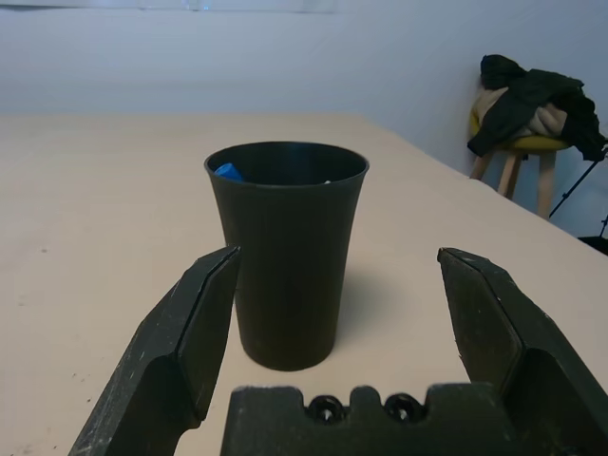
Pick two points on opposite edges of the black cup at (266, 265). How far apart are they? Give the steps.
Real size ≈ 13.2 cm
Edge pixels: (249, 356), (291, 142)
Size in the image = √((291 − 249)² + (356 − 142)²) = 218 px
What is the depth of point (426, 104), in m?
1.44
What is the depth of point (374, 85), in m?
1.37
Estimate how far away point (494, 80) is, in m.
1.31
